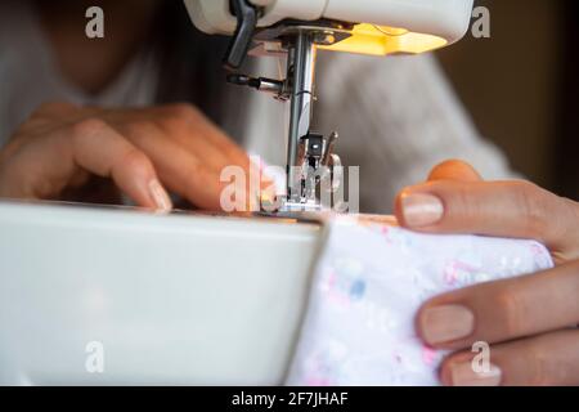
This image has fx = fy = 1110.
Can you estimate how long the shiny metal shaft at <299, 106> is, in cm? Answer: 4.9 cm
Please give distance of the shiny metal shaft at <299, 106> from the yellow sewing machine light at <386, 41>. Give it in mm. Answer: 47 mm
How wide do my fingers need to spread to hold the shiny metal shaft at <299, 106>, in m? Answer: 0.006 m
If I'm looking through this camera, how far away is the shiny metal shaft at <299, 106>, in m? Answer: 0.319 m
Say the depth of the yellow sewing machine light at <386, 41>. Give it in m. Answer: 0.349 m
